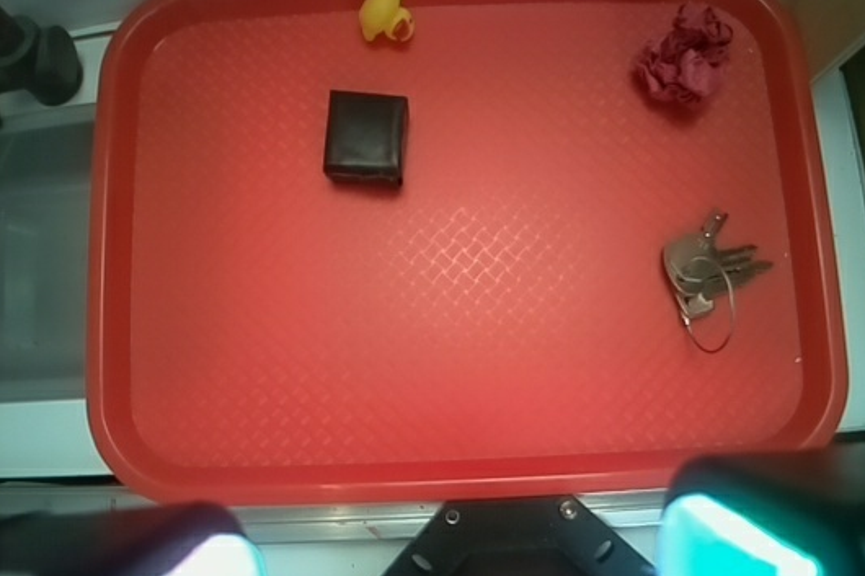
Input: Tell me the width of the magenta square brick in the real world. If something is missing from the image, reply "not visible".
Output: not visible
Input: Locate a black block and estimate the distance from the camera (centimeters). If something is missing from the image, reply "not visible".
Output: <366, 132>, 28.4 centimetres
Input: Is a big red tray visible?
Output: yes
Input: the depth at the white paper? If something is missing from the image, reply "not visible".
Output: not visible
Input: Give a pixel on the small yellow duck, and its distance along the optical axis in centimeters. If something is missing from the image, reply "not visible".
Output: <384, 13>, 29.6 centimetres
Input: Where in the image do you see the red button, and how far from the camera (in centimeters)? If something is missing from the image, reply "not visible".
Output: not visible
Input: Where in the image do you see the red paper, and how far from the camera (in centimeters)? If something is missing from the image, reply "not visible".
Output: <686, 56>, 27.5 centimetres
